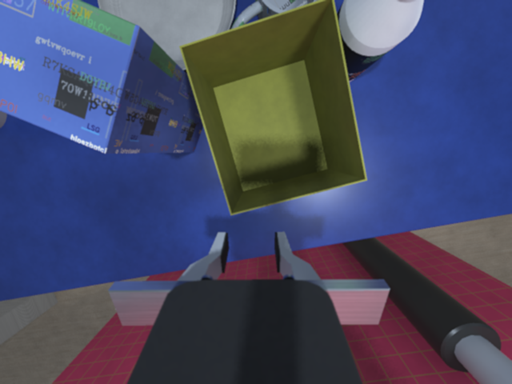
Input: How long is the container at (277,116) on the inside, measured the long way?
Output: 147 mm
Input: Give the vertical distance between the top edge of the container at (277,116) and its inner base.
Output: 116 mm
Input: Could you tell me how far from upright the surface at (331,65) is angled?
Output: 0°
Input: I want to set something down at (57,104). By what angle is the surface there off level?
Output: 0°
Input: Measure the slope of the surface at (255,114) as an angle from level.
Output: 0°
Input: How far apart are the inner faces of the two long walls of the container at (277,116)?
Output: 126 mm
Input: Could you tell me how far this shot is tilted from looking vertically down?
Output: 11°
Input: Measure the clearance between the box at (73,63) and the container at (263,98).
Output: 4 mm
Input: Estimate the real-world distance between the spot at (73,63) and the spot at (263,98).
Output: 211 mm
